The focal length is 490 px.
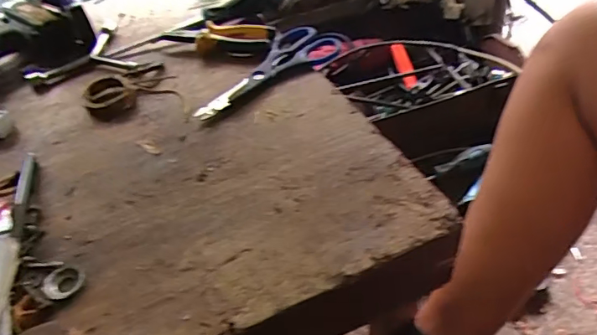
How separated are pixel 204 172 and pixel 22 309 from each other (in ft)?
0.60

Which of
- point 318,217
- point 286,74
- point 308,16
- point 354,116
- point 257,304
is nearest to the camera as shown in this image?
point 257,304

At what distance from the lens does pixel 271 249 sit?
390mm

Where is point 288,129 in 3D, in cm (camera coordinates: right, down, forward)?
(-1.1, -3.9, 50.2)

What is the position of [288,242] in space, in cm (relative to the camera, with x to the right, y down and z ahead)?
(-0.8, 6.1, 39.5)

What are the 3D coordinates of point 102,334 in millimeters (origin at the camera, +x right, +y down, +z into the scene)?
(-139, 119, 348)

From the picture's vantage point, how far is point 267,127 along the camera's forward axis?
50.4cm

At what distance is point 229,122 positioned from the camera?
0.52 meters

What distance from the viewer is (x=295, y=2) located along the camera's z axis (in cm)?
95.4

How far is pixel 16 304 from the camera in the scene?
364 millimetres

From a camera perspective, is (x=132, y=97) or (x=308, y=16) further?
(x=308, y=16)

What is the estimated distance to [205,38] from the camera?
0.61 m

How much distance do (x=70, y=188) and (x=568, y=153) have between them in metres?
0.47

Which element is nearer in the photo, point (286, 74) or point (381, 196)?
point (381, 196)

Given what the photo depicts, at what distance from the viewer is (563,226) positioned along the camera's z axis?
1.515ft

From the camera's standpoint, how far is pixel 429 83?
0.95 meters

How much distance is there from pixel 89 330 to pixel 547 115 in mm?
429

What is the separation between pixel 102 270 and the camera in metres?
0.39

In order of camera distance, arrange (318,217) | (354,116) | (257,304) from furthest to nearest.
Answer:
1. (354,116)
2. (318,217)
3. (257,304)

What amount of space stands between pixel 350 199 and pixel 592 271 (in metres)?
0.50

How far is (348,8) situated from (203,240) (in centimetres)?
73.1

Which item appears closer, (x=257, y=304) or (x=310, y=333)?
(x=257, y=304)

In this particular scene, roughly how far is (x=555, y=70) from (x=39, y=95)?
0.56 m
